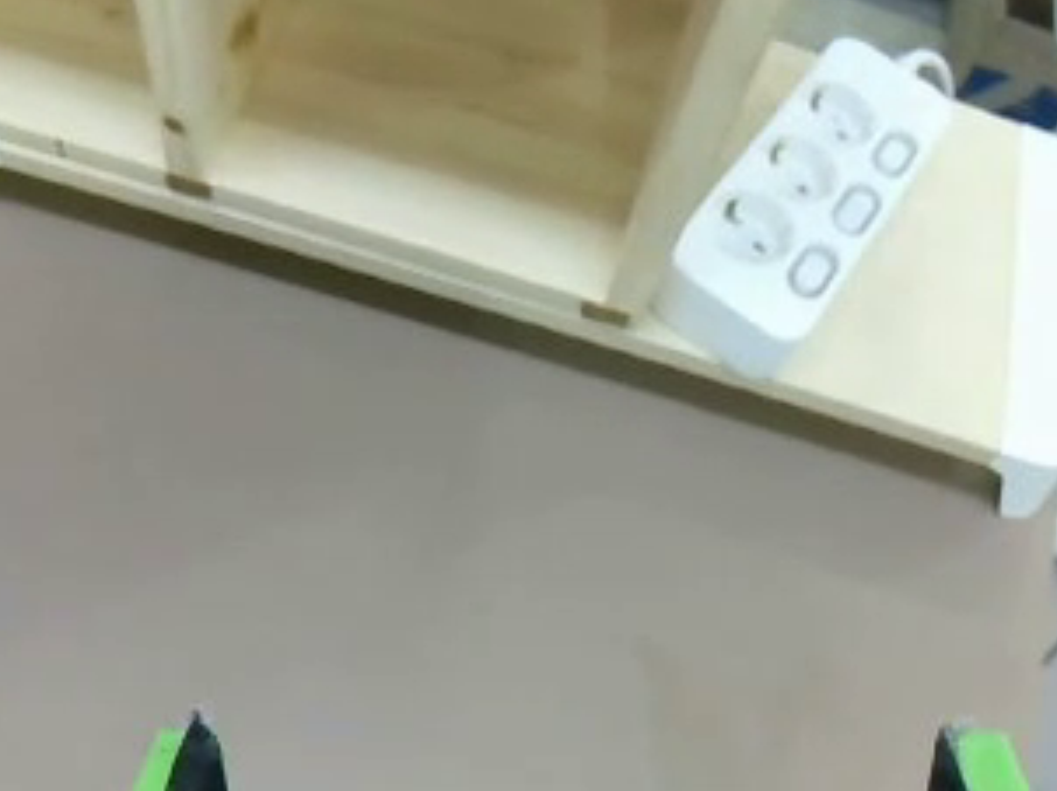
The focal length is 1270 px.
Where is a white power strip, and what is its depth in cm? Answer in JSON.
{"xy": [771, 246], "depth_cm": 54.7}
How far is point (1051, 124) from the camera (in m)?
1.85
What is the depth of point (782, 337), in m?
0.51
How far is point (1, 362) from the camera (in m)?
0.56
